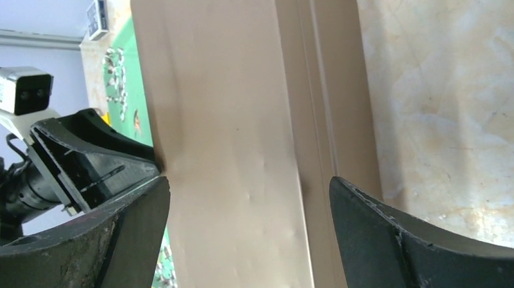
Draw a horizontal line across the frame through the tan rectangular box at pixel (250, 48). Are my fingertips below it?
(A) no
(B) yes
B
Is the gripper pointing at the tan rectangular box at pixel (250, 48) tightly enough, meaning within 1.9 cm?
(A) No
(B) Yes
A
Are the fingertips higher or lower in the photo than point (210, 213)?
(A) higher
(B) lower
A
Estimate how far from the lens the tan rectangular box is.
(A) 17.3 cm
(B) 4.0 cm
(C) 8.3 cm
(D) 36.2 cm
A
